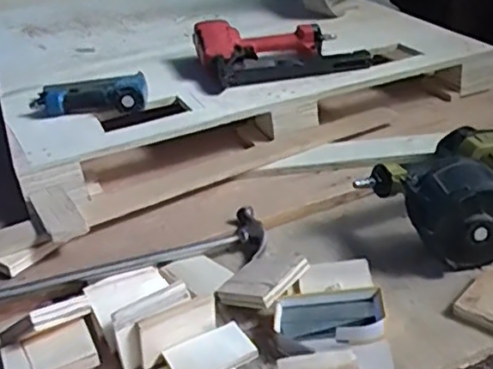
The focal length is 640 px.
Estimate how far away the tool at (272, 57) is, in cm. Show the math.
Opposite edges: (197, 53), (370, 54)
Actual size parallel to the image plane ≈ 33.9 cm
Apparent size = sqrt((370 - 197)^2 + (54 - 53)^2) = 173 px
Depth = focal length * actual size / apparent size = 640 * 33.9 / 173 = 125.4 cm
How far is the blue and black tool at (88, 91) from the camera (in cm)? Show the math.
Opposite edges: (29, 107), (147, 90)
Actual size parallel to the image plane ≈ 21.0 cm
Apparent size = sqrt((147 - 29)^2 + (107 - 90)^2) = 119 px
Depth = focal length * actual size / apparent size = 640 * 21.0 / 119 = 112.9 cm
